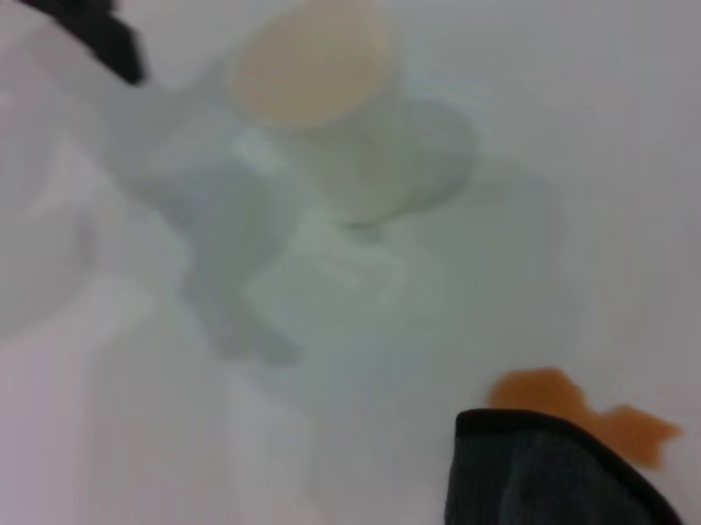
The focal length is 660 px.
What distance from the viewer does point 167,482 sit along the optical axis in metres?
0.29

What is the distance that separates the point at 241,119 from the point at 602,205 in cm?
21.2

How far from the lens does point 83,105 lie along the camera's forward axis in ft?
1.46

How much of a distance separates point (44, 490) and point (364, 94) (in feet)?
0.74

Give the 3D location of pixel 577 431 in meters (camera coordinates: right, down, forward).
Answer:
(0.081, 0.062, 0.248)

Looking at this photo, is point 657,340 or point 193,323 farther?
point 193,323

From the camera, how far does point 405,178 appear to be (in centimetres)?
30.6

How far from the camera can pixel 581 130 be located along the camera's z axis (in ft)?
1.06

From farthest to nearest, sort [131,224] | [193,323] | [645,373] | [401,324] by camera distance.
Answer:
[131,224]
[193,323]
[401,324]
[645,373]

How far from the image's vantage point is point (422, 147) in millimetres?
346

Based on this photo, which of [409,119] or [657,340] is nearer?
[657,340]

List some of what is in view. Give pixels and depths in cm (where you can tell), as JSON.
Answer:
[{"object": "rag", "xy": [542, 474]}, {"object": "stain", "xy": [570, 404], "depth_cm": 25.8}]

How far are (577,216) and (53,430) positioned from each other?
0.866ft

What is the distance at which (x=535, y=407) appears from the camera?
0.26 m

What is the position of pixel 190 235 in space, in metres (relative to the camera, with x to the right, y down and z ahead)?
(-0.091, -0.016, 0.359)

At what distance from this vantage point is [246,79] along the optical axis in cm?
28.7

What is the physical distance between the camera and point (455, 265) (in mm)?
304

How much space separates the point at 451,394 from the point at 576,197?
10.9 cm
